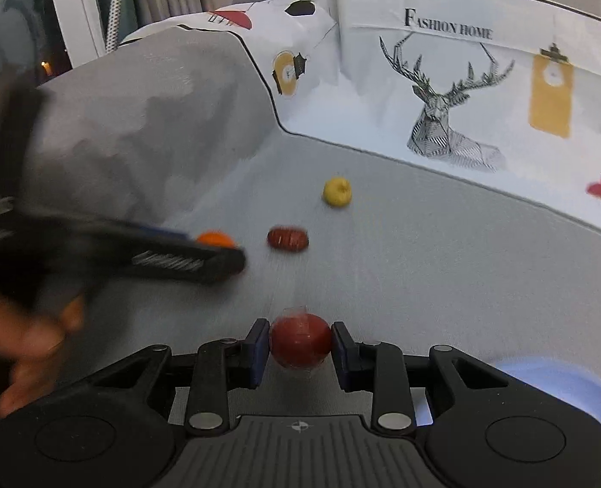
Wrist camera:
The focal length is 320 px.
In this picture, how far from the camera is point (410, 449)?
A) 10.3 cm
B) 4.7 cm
B)
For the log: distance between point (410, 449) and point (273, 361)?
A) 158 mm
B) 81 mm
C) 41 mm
A)
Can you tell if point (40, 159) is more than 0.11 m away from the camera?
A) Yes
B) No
A)
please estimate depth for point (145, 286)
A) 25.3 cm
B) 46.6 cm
A)
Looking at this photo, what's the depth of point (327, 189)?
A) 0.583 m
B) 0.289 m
B)
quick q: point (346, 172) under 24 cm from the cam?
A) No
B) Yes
A)
